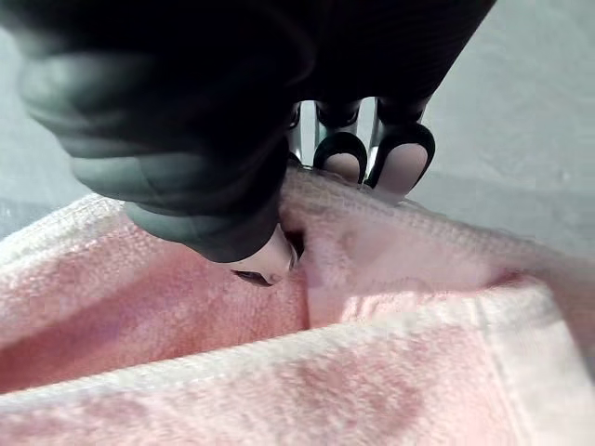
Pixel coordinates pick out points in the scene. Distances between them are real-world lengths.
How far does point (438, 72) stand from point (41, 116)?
89 mm

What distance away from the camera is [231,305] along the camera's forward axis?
14.1 centimetres

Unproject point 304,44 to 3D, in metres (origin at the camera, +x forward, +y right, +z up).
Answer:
(0.050, 0.003, 0.034)

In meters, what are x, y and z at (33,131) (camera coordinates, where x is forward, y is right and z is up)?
(0.144, -0.132, 0.053)

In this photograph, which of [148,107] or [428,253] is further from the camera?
[428,253]

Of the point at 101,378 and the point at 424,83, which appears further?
the point at 101,378

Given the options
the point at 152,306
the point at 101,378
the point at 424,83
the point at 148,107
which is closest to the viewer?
the point at 148,107

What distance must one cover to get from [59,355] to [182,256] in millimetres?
78

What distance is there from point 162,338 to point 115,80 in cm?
13.1

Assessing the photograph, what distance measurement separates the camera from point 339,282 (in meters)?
0.14

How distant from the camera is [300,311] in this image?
5.69 inches

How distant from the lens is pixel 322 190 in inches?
4.71

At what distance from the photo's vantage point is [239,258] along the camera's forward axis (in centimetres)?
8.9

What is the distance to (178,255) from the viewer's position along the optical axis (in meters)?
0.14

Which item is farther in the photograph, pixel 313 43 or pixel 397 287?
pixel 397 287

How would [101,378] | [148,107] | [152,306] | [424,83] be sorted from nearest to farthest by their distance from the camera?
[148,107] → [424,83] → [101,378] → [152,306]

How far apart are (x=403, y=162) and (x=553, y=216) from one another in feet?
0.55

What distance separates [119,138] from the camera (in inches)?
1.89

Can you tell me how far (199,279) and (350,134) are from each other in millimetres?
97

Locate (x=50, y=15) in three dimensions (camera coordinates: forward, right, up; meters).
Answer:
(0.033, -0.029, 0.027)

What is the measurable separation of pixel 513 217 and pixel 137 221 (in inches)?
8.99

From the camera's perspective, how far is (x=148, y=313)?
139 mm

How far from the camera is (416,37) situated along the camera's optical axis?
59 mm
